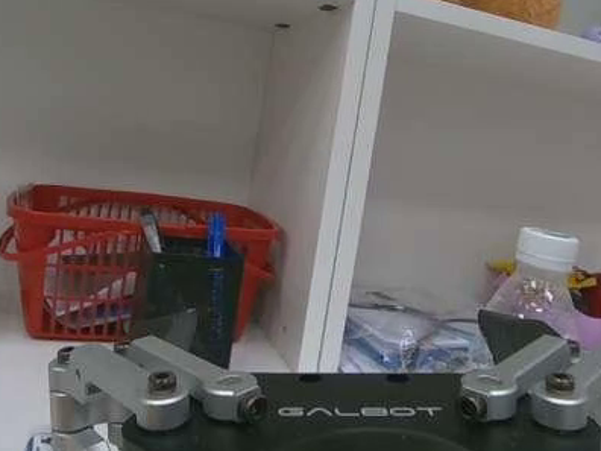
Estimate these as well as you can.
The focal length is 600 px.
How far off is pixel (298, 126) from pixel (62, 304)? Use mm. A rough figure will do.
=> 269 mm
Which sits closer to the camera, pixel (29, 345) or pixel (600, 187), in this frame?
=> pixel (29, 345)
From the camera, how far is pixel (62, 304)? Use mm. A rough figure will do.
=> 520 mm
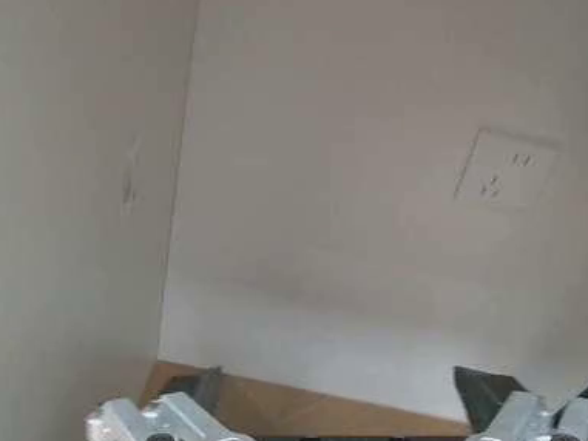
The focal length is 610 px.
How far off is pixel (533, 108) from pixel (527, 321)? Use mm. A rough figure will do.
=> 246 mm
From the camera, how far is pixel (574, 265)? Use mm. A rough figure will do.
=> 629 mm
